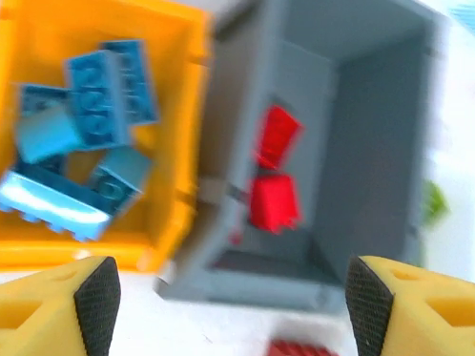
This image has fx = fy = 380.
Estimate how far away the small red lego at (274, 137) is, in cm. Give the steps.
Real span ≈ 5.2 cm
Edge pixels: (260, 163), (288, 113)
Span in pixels = √((288 - 260)² + (163 - 113)²) = 57 px
Distance = focal length × real span / span in pixels = 380 × 5.2 / 57 = 34.7 cm
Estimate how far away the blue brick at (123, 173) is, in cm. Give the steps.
Real span ≈ 3.9 cm
Edge pixels: (105, 196), (139, 154)
Span in pixels = √((139 - 105)² + (196 - 154)²) = 54 px
Distance = focal length × real span / span in pixels = 380 × 3.9 / 54 = 27.4 cm
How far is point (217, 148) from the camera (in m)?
0.236
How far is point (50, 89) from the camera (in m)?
0.251
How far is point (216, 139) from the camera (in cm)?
24.5
